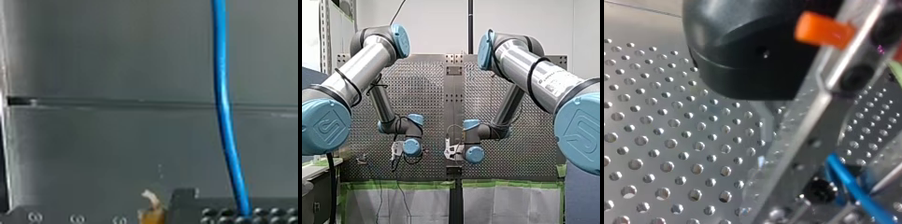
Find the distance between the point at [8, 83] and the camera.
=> roughly 266 mm
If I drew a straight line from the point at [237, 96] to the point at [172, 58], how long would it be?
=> roughly 31 mm
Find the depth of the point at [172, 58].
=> roughly 241 mm
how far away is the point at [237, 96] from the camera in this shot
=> roughly 235 mm
